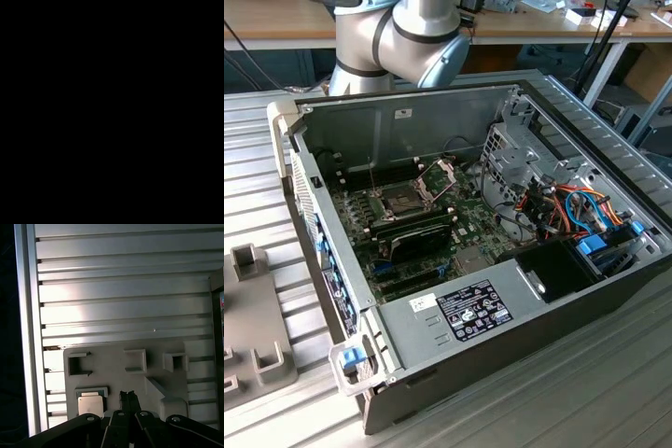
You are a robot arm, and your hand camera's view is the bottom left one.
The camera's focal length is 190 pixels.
### Distance of pixel [222, 303] from the lens? Reply in plain English.
Depth: 311 mm.

### Distance of the grey fixture plate @ [123, 373] from the lens? Reply in plain English.
Depth: 328 mm.

### Distance of the cpu @ [90, 405] from the lens? Reply in plain English.
Depth: 313 mm.

### Distance of pixel [17, 244] from the lens? Reply in plain English.
Depth: 342 mm.

### Distance of pixel [99, 312] from the lens? Reply in plain English.
Depth: 338 mm.

### Distance of pixel [222, 426] from the lens? Reply in plain English.
Depth: 316 mm.

### camera to pixel [94, 394] distance pls
Reply in plain English.
Maybe 315 mm.

